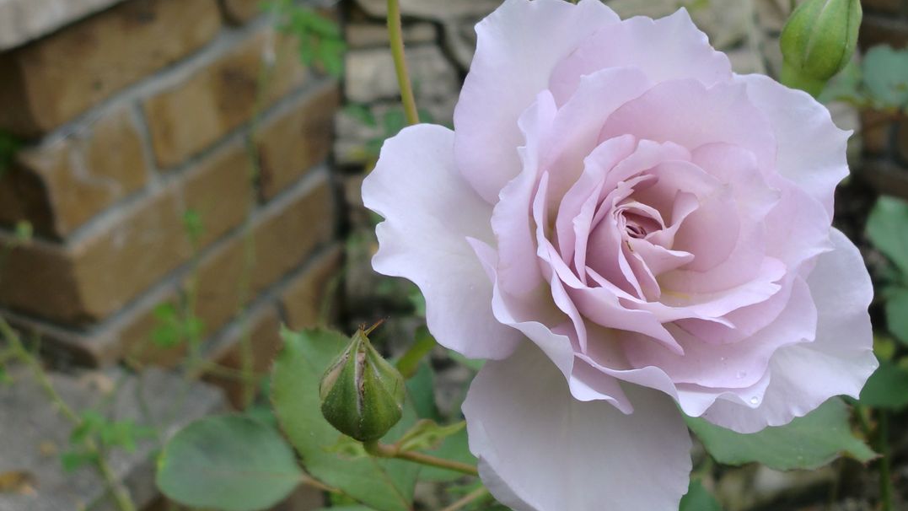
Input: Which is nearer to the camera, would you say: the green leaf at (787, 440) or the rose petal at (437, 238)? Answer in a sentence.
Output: The rose petal is nearer.
